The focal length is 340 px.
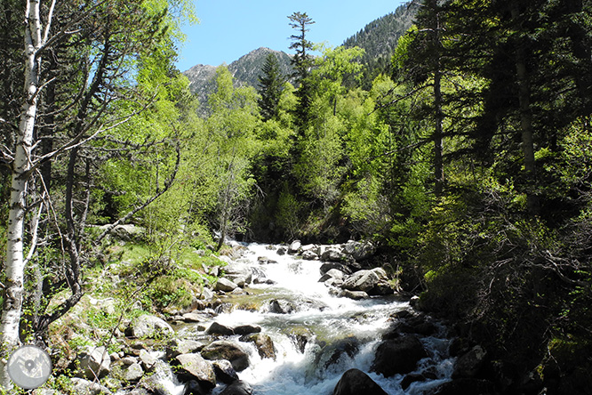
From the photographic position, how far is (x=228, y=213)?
1983 cm

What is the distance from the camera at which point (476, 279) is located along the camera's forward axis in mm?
6344

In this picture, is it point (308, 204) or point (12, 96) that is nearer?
point (12, 96)

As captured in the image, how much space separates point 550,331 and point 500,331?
1.17 meters

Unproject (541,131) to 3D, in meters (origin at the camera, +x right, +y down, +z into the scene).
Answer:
(5.48, -1.48, 7.66)

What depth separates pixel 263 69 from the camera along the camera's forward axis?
38.1 m

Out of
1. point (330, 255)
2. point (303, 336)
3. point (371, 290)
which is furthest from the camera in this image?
point (330, 255)

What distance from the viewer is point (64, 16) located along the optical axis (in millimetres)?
4160

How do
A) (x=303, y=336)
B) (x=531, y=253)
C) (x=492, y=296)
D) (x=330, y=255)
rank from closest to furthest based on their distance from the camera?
1. (x=531, y=253)
2. (x=492, y=296)
3. (x=303, y=336)
4. (x=330, y=255)

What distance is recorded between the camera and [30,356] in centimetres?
252

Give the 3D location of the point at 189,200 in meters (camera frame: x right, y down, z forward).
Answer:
(-4.24, 0.12, 13.70)

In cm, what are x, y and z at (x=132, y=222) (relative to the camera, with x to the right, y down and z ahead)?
(-762, 118, 1603)

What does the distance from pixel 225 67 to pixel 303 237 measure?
13.8 m

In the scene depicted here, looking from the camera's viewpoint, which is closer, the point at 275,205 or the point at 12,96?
the point at 12,96

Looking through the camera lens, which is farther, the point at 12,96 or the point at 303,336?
the point at 303,336

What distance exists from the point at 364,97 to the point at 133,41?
38717 mm

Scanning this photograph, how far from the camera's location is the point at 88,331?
18.8 ft

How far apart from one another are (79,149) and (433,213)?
9031 mm

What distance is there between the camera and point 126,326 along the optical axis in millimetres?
9117

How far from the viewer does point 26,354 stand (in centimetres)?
251

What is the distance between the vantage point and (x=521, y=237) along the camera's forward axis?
5.62 m

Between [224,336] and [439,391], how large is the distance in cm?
590

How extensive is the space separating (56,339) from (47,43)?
532 centimetres
